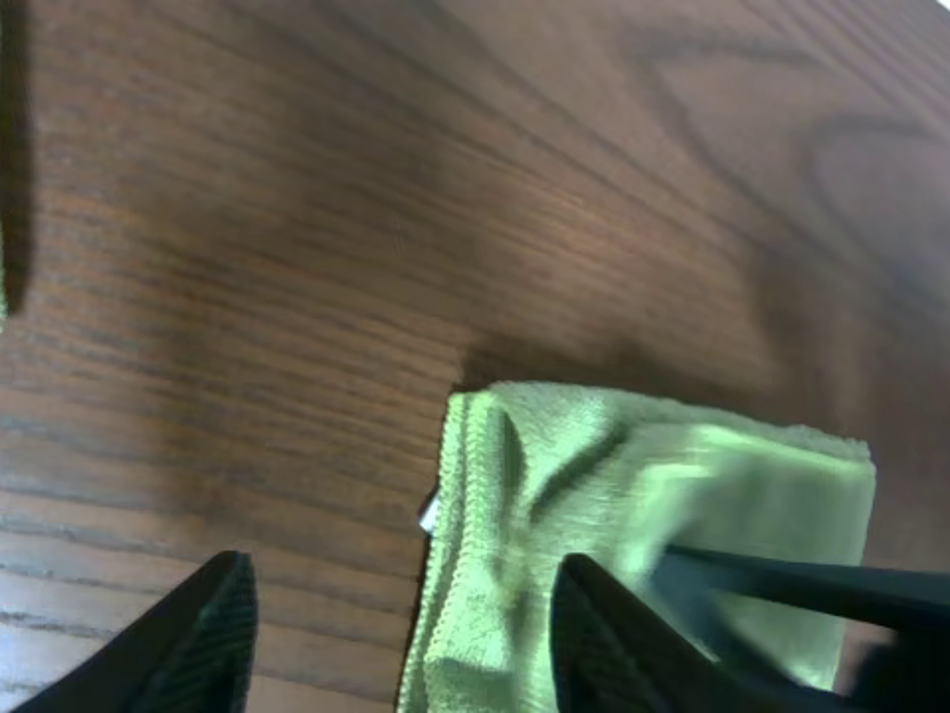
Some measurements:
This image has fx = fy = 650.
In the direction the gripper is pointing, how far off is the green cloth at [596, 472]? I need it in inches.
3.2
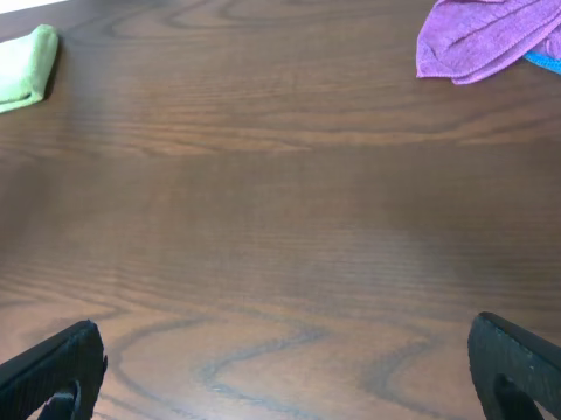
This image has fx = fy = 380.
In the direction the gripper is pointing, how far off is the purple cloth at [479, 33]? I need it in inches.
12.8
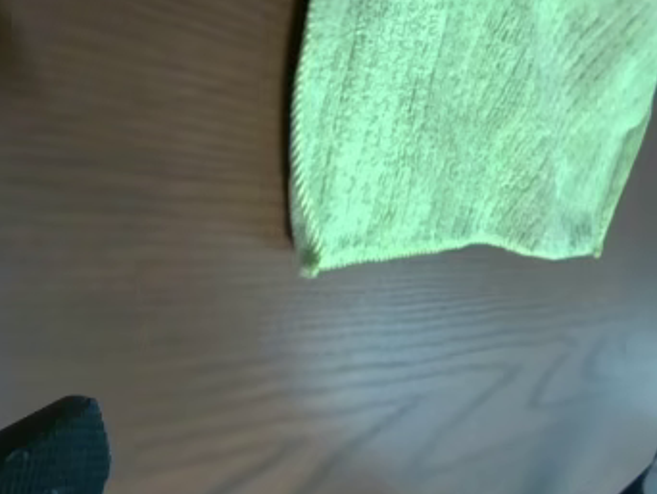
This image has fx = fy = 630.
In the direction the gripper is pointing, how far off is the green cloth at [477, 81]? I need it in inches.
7.4
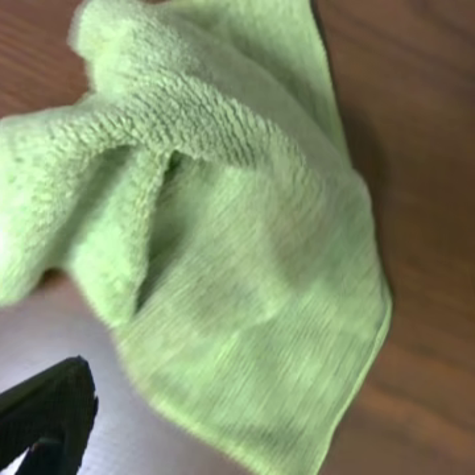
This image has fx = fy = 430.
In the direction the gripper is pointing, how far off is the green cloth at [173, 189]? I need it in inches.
5.3
